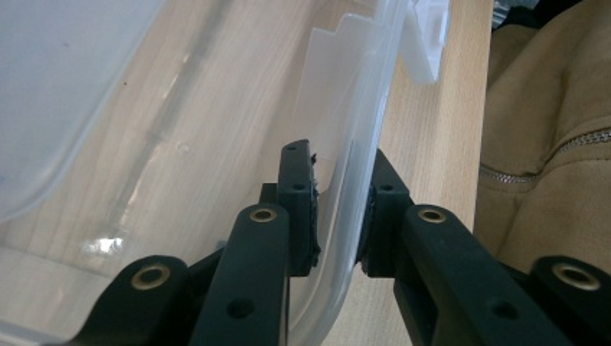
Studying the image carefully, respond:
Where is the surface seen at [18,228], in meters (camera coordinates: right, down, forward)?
(-0.137, 0.026, 0.148)

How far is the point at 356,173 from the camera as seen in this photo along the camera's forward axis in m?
0.085

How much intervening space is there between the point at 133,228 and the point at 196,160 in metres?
0.046

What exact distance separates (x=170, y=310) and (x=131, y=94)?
0.520 ft

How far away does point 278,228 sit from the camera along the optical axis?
0.239 ft

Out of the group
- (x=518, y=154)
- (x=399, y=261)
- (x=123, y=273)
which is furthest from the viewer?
(x=518, y=154)

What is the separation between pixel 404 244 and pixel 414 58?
8.0 cm

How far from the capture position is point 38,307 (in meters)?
0.140

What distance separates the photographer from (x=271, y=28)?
0.662ft

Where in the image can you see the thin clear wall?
[359, 144]

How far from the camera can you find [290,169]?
95 mm

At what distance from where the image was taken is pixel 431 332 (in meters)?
0.067

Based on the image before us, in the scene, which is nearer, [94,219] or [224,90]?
[94,219]

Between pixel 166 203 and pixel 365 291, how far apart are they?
0.112 metres

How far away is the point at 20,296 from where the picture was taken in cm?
14.0

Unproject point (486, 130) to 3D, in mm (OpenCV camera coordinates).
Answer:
(129, -30, 223)

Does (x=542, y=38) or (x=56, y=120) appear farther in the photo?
(x=542, y=38)

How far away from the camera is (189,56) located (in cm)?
18.8
